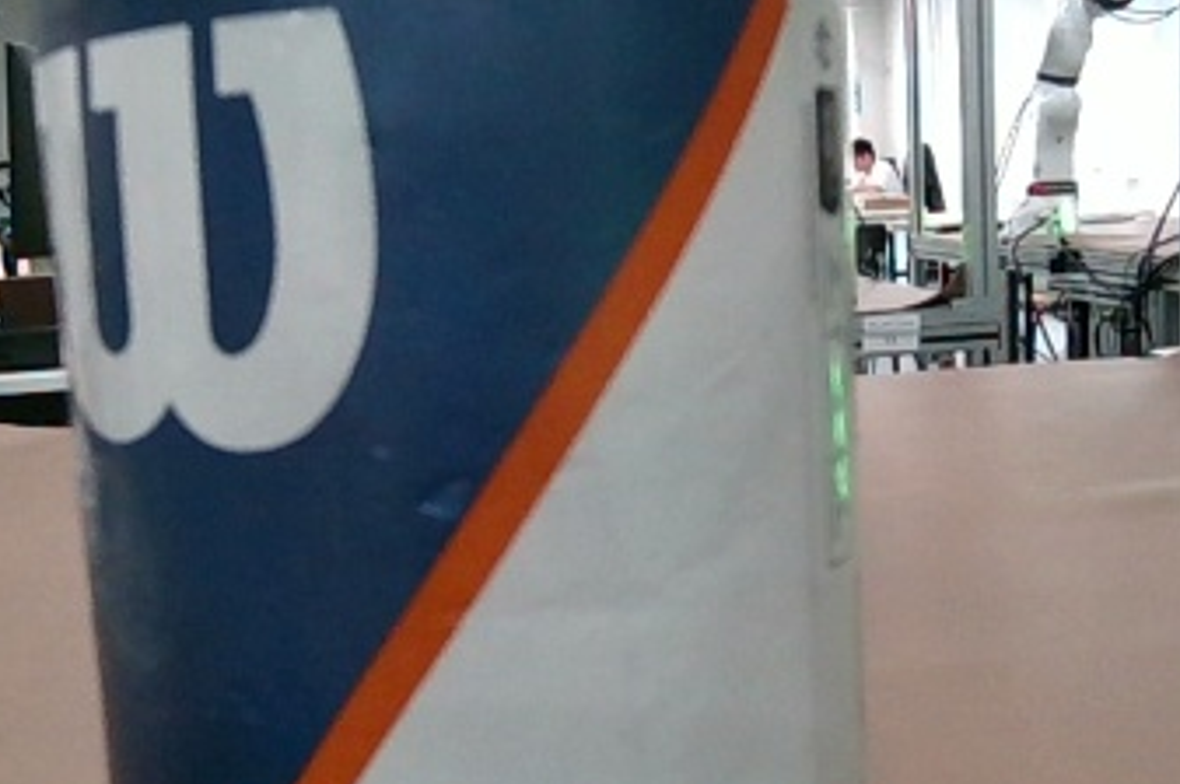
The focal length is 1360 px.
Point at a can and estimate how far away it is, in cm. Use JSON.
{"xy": [439, 12], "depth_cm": 9.0}
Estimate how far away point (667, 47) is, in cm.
9.5
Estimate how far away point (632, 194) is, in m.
0.096
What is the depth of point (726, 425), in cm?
10.2
